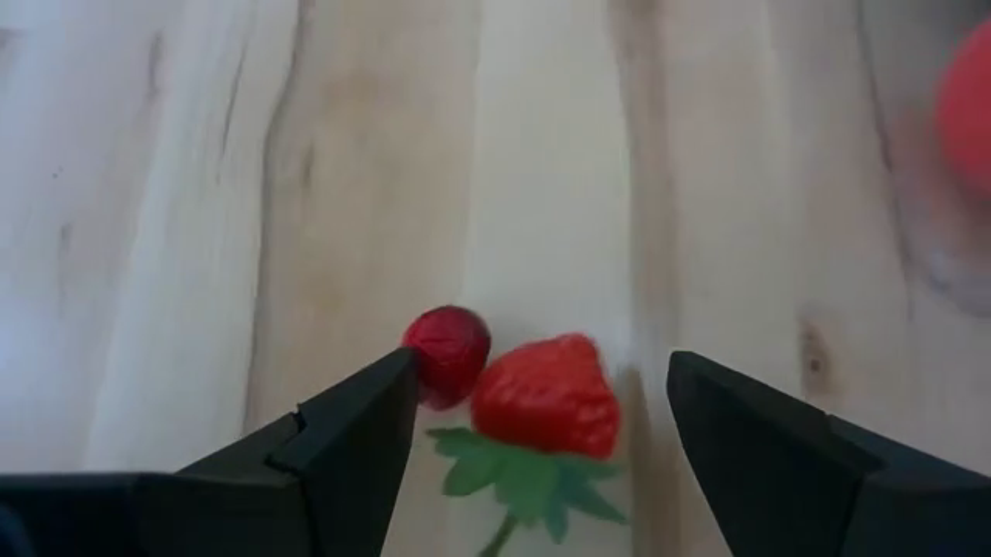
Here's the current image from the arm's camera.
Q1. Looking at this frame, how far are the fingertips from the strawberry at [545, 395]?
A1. roughly 0.5in

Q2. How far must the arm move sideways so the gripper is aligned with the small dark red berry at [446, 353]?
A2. Approximately 0.8in to the left.

